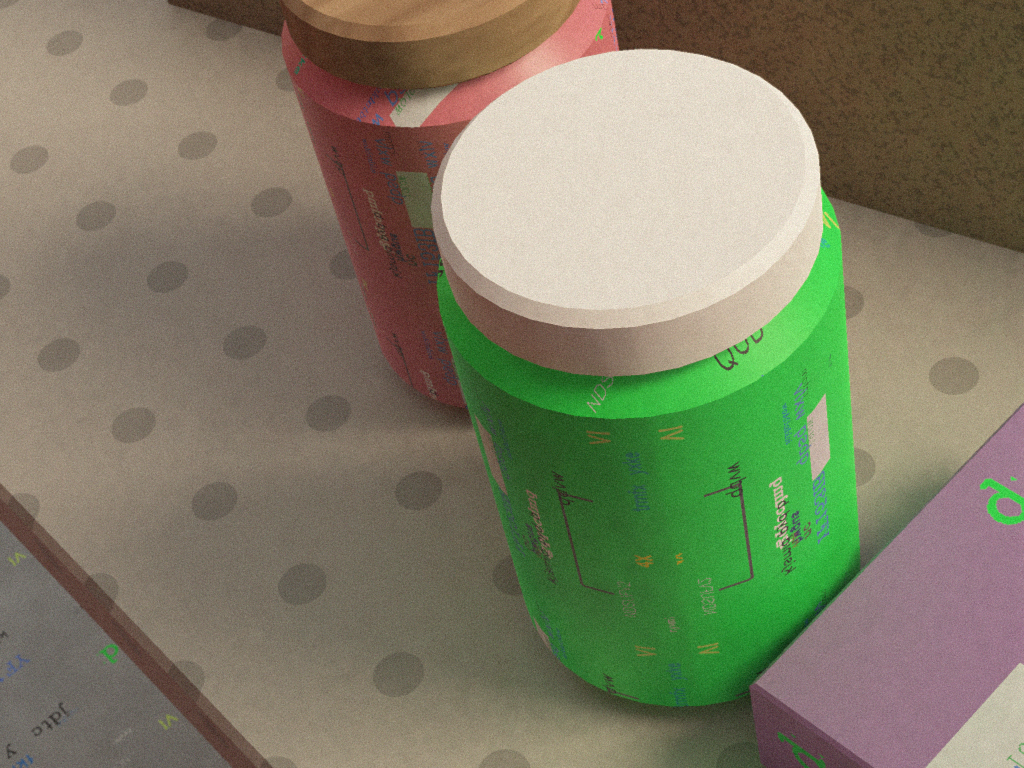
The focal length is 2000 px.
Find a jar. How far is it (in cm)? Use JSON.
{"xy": [654, 365], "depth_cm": 30.0}
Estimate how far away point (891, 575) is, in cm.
35.5
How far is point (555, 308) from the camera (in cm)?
29.6
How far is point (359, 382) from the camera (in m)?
0.44
